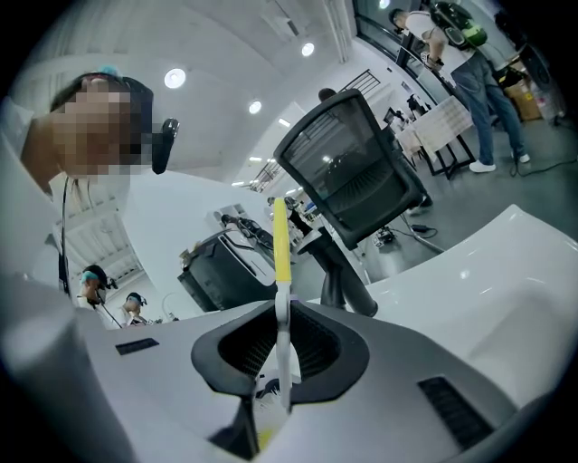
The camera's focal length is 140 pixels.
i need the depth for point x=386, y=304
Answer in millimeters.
about 186 millimeters
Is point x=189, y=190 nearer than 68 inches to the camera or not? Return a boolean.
false
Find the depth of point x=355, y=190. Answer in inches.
about 23.3 inches
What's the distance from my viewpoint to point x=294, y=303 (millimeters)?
about 96 millimeters
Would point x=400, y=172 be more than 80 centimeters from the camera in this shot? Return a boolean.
false
